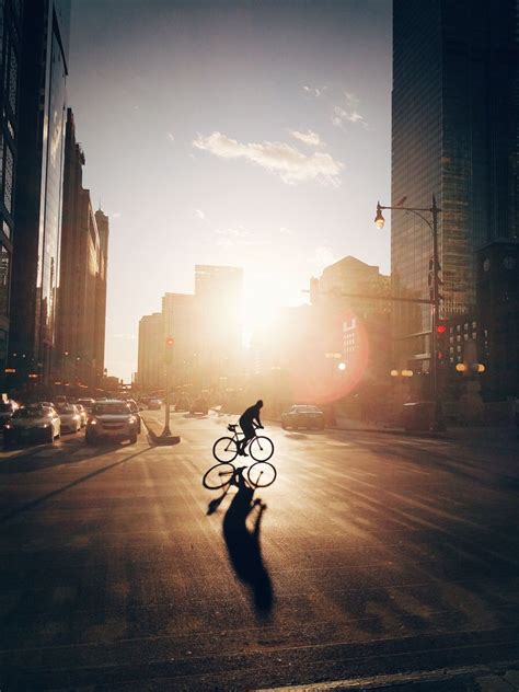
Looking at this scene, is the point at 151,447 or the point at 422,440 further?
the point at 422,440

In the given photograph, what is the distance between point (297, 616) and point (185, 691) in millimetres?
1438

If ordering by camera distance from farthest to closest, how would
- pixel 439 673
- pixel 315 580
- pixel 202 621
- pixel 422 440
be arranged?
pixel 422 440 → pixel 315 580 → pixel 202 621 → pixel 439 673

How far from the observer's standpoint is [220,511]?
9.17 meters

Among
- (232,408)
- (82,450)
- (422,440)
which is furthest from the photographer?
(232,408)

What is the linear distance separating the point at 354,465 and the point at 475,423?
3379cm

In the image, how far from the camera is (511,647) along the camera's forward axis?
160 inches

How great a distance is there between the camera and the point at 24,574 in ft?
18.9

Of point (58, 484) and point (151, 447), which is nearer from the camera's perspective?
point (58, 484)

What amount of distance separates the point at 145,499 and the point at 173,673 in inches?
261

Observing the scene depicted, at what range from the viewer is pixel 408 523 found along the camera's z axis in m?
8.12

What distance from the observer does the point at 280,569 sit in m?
5.99

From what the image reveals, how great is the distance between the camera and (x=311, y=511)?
356 inches

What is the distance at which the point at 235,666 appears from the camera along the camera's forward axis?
3803mm

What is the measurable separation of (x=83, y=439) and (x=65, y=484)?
12919mm

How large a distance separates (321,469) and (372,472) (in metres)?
1.35

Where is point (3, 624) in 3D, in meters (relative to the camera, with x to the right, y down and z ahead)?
(-2.06, 2.24, 4.46)

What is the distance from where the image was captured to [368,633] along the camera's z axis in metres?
4.33

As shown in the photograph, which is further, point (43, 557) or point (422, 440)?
point (422, 440)

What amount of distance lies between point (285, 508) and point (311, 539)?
2147 millimetres

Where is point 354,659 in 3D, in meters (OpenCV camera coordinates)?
(0.66, 2.20, 3.89)

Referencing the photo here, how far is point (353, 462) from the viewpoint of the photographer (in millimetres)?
15930

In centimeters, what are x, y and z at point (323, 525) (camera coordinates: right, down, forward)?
(93, 261, 808)
